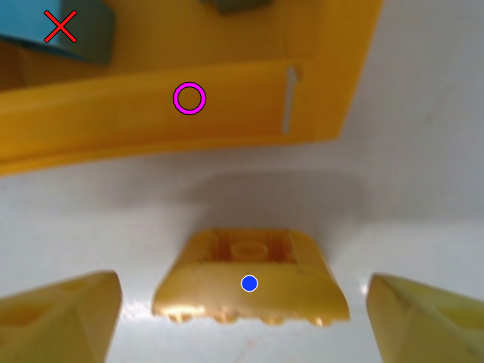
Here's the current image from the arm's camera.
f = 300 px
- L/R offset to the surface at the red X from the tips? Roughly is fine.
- Left 50 mm
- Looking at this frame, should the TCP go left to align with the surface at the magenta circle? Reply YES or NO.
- YES
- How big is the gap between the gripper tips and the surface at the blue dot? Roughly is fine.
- 4 mm
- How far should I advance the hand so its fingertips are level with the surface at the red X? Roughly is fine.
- 20 mm
